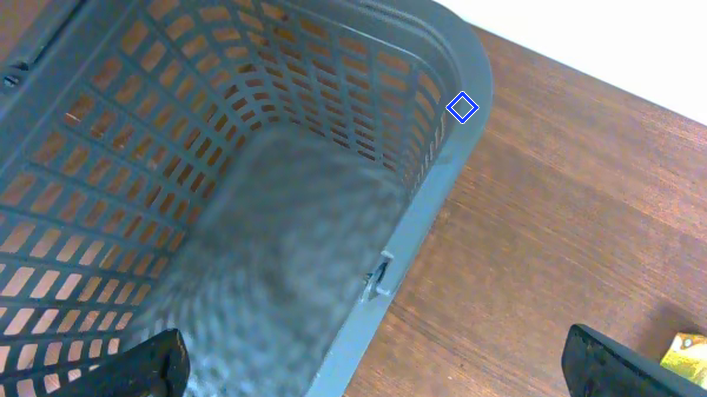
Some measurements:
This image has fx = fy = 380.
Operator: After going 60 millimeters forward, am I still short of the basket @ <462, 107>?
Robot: yes
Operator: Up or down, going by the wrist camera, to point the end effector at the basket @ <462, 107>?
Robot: Direction: up.
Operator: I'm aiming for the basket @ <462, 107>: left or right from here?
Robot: Right!
